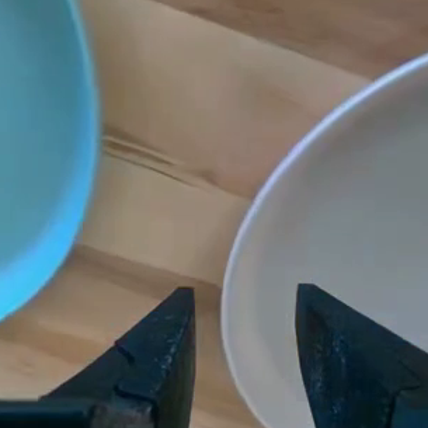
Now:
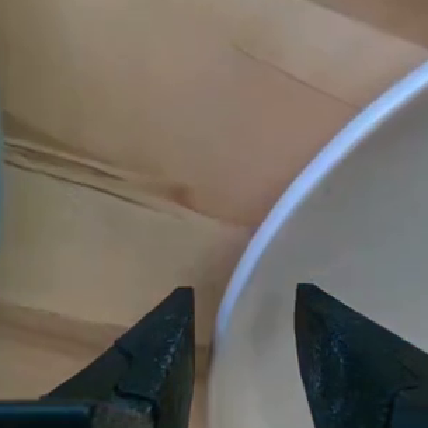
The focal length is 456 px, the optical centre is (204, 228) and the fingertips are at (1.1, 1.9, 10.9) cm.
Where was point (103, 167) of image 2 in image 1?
[161, 156]
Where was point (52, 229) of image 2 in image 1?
[126, 197]
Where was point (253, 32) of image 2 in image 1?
[258, 72]
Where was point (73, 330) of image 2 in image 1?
[134, 270]
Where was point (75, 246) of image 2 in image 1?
[140, 209]
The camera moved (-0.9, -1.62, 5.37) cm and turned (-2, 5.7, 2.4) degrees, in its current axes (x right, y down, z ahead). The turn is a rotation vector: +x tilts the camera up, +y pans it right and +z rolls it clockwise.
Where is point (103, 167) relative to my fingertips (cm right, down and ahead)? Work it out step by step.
Same point in image 1: (161, 156)
Lens distortion: small
With the camera's turn undone = (161, 156) rotated by (2, -5.7, -2.4) degrees = (111, 141)
Disparity in y = 141 - 167 = -26 px
Pixels from centre = 141 - 228 = -87 px
Depth = (focal length * move down - pixels from centre * move ahead) / disparity = (456 * (-1.62) - (-87) * 5.37) / (-26) = (-738.72 - (-467.19)) / (-26) = -271.53 / (-26) = 10.4 cm
Right of the camera = (x - centre x) * depth / focal length = (103 - 204) * 10.4 / 456 = -2.3 cm
Down from the camera = (y - centre y) * depth / focal length = (167 - 228) * 10.4 / 456 = -1.4 cm
From the fingertips = (right, down, depth) - fingertips = (-2.3, -1.4, 10.4) - (1.1, 1.9, 10.9) = (-3.4, -3.3, -0.5) cm
Is that point where the fingertips would close? no
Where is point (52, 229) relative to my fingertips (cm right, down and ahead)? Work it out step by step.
Same point in image 1: (126, 197)
Lens distortion: small
With the camera's turn undone = (126, 197) rotated by (2, -5.7, -2.4) degrees = (76, 184)
Disparity in y = 184 - 229 = -45 px
Pixels from centre = 184 - 228 = -44 px
Depth = (focal length * move down - pixels from centre * move ahead) / disparity = (456 * (-1.62) - (-44) * 5.37) / (-45) = (-738.72 - (-236.28)) / (-45) = -502.44 / (-45) = 11.2 cm
Right of the camera = (x - centre x) * depth / focal length = (52 - 204) * 11.2 / 456 = -3.7 cm
Down from the camera = (y - centre y) * depth / focal length = (229 - 228) * 11.2 / 456 = 0.0 cm
From the fingertips = (right, down, depth) - fingertips = (-3.7, 0.0, 11.2) - (1.1, 1.9, 10.9) = (-4.8, -1.9, 0.3) cm
Is that point where the fingertips would close? maybe
